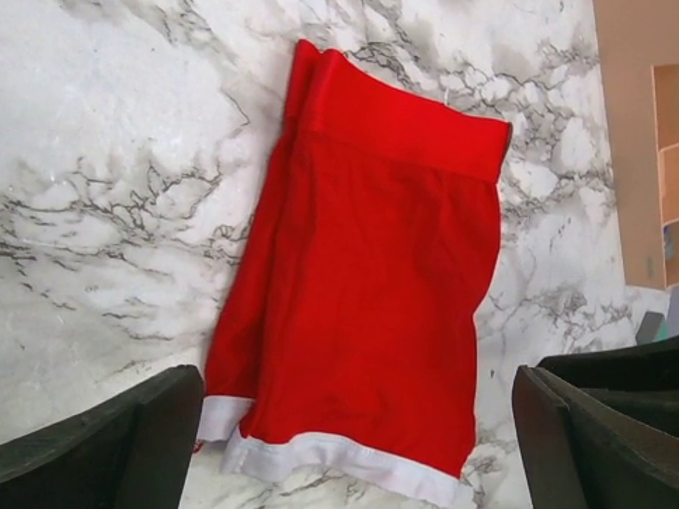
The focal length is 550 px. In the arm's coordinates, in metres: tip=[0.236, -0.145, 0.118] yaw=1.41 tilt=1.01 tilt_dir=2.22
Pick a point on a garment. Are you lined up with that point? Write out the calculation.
Garment: at (343, 355)
Spot straight below the gripper: (166, 318)
Error right in the image ≈ 0.078 m
Error up in the image ≈ -0.029 m
Image right, in the arm's axes = (cos(yaw), sin(yaw)) = (cos(1.41), sin(1.41)) = (0.160, 0.987)
Image up, in the arm's axes = (-sin(yaw), cos(yaw)) = (-0.987, 0.160)
Move = error right × image right + error up × image up = 0.078 × (0.160, 0.987) + (-0.029) × (-0.987, 0.160) = (0.041, 0.072) m
Target = tip + move = (0.236, -0.145) + (0.041, 0.072) = (0.277, -0.073) m
Distance to move = √(0.041² + 0.072²) = 0.083 m
Lined up (within 0.02 m)? 0.083 ≥ 0.02, so no
